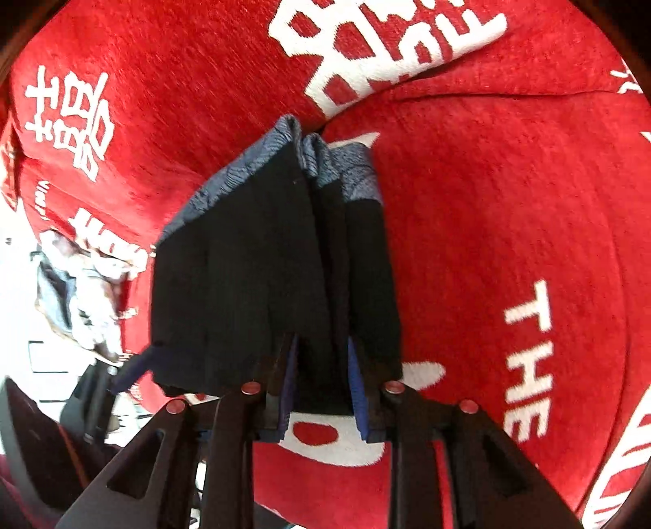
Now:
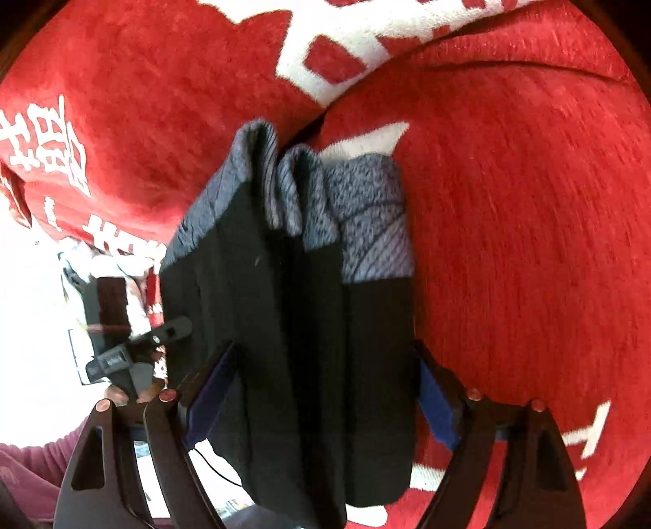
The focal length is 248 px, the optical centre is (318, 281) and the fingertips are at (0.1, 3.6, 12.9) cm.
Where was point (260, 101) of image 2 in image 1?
[290, 109]
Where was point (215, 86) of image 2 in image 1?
[262, 94]
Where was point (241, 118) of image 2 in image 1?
[274, 118]
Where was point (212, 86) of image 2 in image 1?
[259, 94]
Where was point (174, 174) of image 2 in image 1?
[203, 156]
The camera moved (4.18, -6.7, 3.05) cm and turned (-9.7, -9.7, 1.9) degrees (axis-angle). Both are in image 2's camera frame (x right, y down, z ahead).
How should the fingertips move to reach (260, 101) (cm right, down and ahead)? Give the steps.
Same point in image 1: (290, 109)
Lens distortion: too large to triangulate
Estimated depth ≈ 13.9 cm
Right of the camera ≈ -4.1 cm
Down from the camera ≈ -12.8 cm
From the fingertips = (right, down, depth) − fingertips = (-4.1, -12.8, 13.9) − (0.1, 3.6, 12.9) = (-4.2, -16.4, 1.0) cm
If I closed now, would that point be between the fingertips? no
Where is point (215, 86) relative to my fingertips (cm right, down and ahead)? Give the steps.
Same point in image 1: (262, 94)
Lens distortion: too large to triangulate
Estimated depth ≈ 12.0 cm
Right of the camera ≈ -7.1 cm
Down from the camera ≈ -13.5 cm
From the fingertips = (right, down, depth) − fingertips = (-7.1, -13.5, 12.0) − (0.1, 3.6, 12.9) = (-7.2, -17.1, -0.9) cm
If I closed now, would that point be between the fingertips? no
